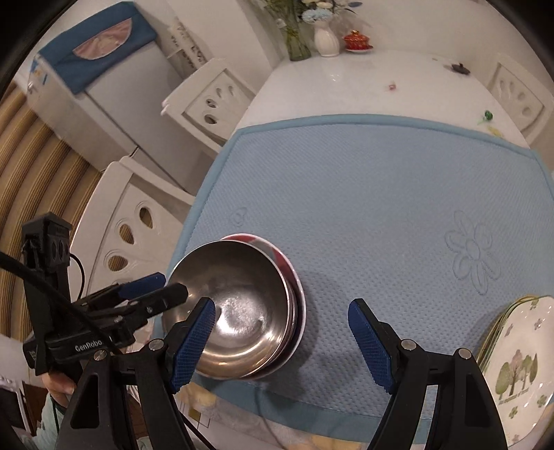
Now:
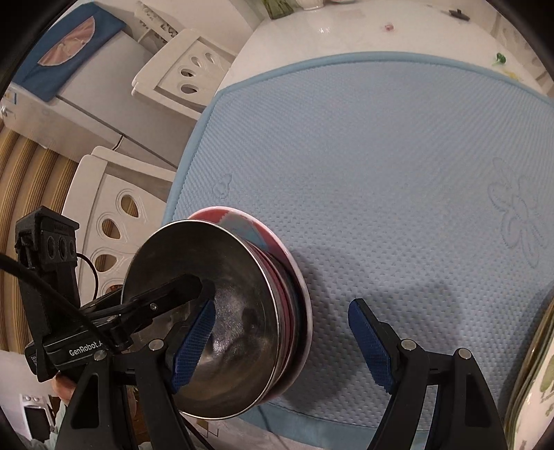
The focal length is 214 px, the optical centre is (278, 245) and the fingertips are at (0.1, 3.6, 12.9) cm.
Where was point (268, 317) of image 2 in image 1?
[274, 317]
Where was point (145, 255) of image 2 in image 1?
[182, 265]
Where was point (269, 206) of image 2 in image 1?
[276, 238]
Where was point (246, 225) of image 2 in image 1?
[266, 249]
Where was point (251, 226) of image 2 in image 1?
[269, 251]
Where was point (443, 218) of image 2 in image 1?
[404, 256]
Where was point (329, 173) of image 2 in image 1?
[324, 218]
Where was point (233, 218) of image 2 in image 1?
[258, 244]
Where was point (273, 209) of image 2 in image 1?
[279, 240]
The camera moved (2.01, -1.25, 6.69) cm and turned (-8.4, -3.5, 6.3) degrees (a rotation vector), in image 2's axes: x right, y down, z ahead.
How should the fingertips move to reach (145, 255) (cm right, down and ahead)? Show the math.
Match in image 1: (182, 265)
Lens distortion: too large to triangulate
Estimated depth ≈ 12.4 cm
Right of the camera ≈ -9.0 cm
Down from the camera ≈ 0.7 cm
Offset = (right, down, depth) - fingertips = (-9.0, 0.7, 12.4) - (0.1, 3.6, 12.9) = (-9.1, -2.9, -0.5) cm
Would the fingertips close on that exact spot? no
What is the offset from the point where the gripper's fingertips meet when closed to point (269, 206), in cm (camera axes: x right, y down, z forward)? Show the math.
Match in image 1: (276, 238)
Lens distortion: small
Without the rotation = (276, 238) rotated by (8.4, 3.5, -6.3) degrees = (287, 206)
Shift in x = 287 - 269 = 18 px
Pixels from centre = 287 - 278 = 9 px
Depth = (focal length × move right - pixels from centre × move ahead) / shift = (214 × 2.01 - 9 × 6.69) / 18 = (430.14 - 60.21) / 18 = 369.93 / 18 = 20.6 cm
Right of the camera = (x - centre x) × depth / focal length = (269 - 278) × 20.6 / 214 = -0.9 cm
Down from the camera = (y - centre y) × depth / focal length = (206 - 245) × 20.6 / 214 = -3.8 cm
Offset = (right, down, depth) - fingertips = (-0.9, -3.8, 20.6) - (0.1, 3.6, 12.9) = (-1.0, -7.4, 7.7) cm
Would the fingertips close on that exact spot? no
